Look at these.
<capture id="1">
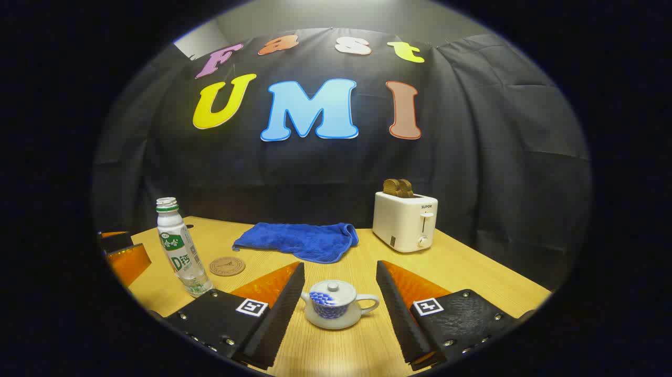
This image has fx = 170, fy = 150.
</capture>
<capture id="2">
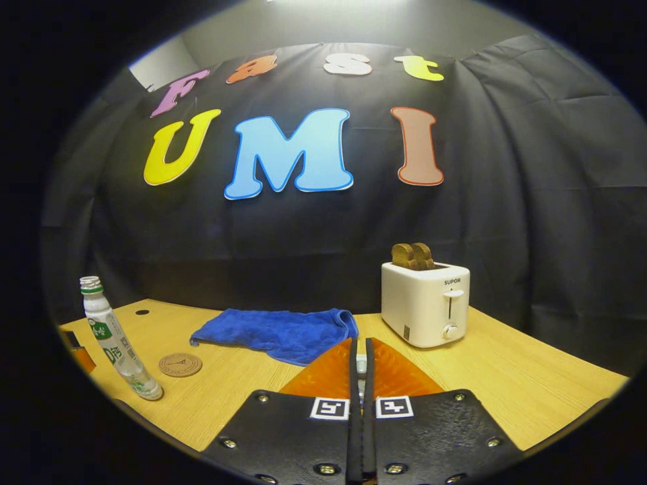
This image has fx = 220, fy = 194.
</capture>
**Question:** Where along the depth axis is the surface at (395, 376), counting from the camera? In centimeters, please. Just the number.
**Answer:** 8

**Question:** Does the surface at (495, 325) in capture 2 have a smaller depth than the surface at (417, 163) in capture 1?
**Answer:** yes

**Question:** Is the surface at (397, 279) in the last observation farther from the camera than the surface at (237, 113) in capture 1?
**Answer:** no

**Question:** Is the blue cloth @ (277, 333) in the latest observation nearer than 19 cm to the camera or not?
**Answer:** no

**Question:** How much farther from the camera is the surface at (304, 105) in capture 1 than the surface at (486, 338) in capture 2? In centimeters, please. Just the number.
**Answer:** 27

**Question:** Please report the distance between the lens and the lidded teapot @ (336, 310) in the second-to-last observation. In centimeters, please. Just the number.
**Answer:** 15

